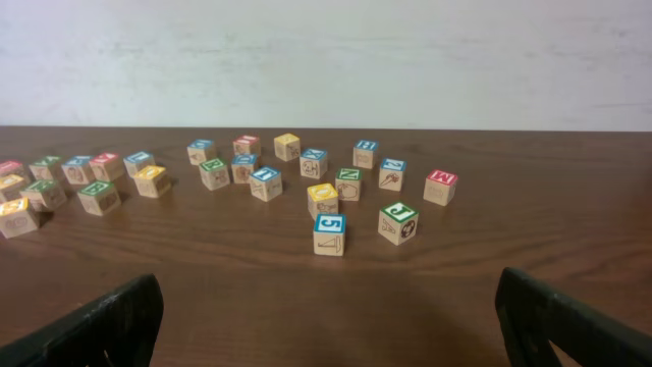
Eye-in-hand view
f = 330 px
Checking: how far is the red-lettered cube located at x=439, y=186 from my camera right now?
Looks like 39.9 centimeters.
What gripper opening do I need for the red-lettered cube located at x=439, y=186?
I'd estimate 3.4 centimeters.
